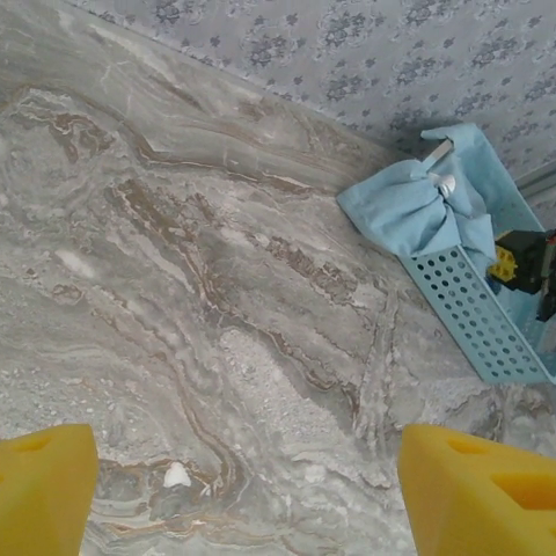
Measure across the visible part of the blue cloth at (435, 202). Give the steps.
Actual size ≈ 14.8 cm
Edge pixels: (405, 161), (485, 269)
Size in pixels = √((485 - 405)² + (269 - 161)²) = 134 px
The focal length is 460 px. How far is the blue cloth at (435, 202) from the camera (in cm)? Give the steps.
Distance = focal length × actual size / size in pixels = 460 × 14.8 / 134 = 50.8 cm
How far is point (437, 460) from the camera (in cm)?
7.6
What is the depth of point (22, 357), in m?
0.311
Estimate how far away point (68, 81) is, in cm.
40.3
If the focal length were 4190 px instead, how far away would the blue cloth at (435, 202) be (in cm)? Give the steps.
Distance = focal length × actual size / size in pixels = 4190 × 14.8 / 134 = 462.8 cm
